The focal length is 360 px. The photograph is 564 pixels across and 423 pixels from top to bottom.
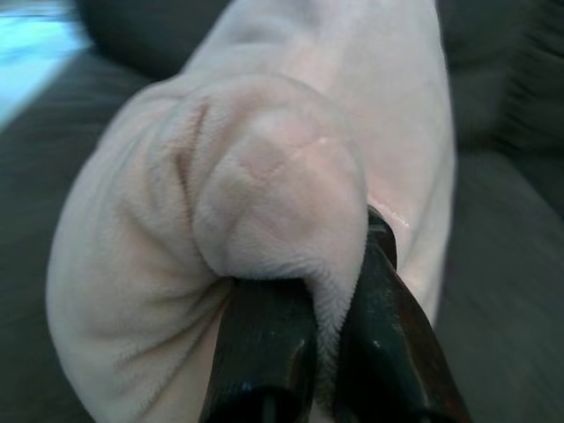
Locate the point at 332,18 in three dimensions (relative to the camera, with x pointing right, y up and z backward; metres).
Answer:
(0.019, 0.071, -0.133)

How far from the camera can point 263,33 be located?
136 millimetres

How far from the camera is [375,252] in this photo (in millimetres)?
65

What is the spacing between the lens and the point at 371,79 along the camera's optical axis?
0.123 meters

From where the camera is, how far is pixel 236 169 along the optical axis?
6.0cm

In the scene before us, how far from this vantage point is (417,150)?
0.116 m

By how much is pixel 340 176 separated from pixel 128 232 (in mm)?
46

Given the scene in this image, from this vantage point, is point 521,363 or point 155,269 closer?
point 155,269

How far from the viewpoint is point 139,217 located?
0.072 meters

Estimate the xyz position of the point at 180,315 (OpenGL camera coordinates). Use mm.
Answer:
(-23, -25, -81)

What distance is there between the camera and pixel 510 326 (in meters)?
0.372

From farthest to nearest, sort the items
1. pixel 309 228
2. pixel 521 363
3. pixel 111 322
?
pixel 521 363 > pixel 111 322 > pixel 309 228

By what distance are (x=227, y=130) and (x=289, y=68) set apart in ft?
0.188

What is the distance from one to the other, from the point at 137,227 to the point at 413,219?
0.074 metres

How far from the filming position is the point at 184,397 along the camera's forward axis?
0.279 feet

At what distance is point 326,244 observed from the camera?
0.191 ft

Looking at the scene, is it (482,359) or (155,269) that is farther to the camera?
(482,359)

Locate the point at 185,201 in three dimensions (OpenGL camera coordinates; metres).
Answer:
(-0.018, 0.001, -0.068)

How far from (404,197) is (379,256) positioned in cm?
4.5

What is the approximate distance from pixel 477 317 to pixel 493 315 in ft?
0.061

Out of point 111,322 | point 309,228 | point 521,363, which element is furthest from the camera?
point 521,363

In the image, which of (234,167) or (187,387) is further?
(187,387)

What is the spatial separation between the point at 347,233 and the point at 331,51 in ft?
0.284
